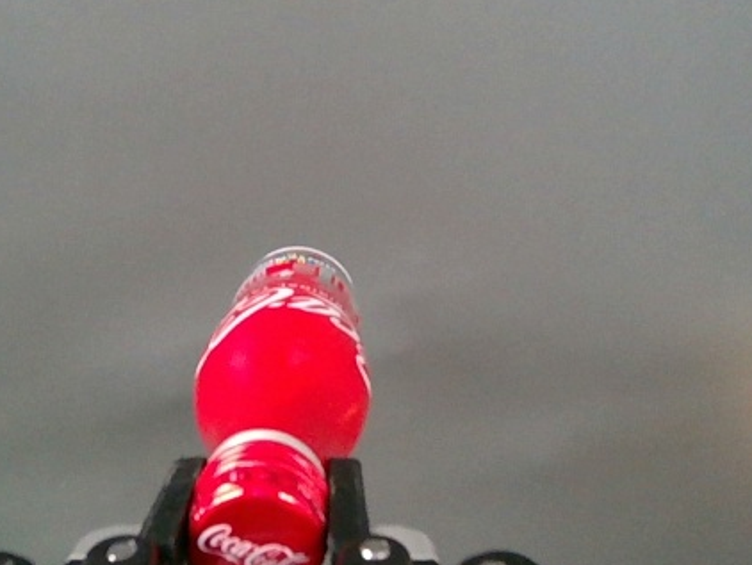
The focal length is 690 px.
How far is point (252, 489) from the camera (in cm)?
12.4
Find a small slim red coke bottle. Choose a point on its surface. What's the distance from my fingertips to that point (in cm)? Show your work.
Where the fingertips would meet: pixel (257, 497), depth ≈ 15.5 cm
Small slim red coke bottle: pixel (282, 385), depth ≈ 17.0 cm
Ahead = object depth − fingertip depth = 17.0 − 15.5 = 1.5 cm
Right of the fingertips ≈ 0.5 cm
Down from the fingertips ≈ -2.3 cm
Distance = √(ahead² + right² + down²) = √(1.5² + 0.5² + (-2.3)²) = 2.8 cm
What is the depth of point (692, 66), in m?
0.479
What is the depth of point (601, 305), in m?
0.506
